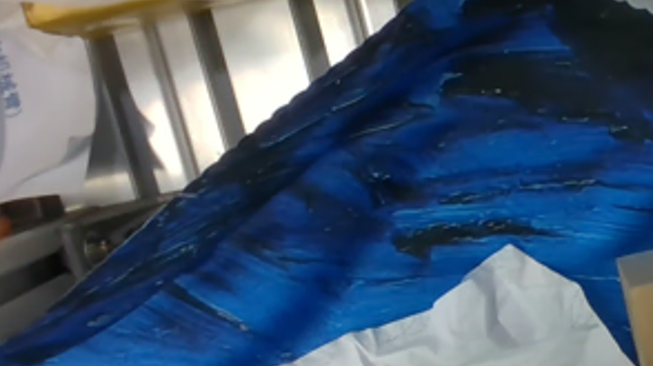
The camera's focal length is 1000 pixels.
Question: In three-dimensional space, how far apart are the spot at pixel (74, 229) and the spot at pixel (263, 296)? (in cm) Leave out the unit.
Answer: 7.5

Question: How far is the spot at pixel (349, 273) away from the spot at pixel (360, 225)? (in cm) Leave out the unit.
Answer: 2.0

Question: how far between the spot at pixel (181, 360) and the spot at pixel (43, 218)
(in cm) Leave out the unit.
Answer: 7.7

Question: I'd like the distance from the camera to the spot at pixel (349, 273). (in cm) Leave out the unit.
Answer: 40.2

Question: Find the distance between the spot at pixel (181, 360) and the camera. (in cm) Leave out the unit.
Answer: 42.0

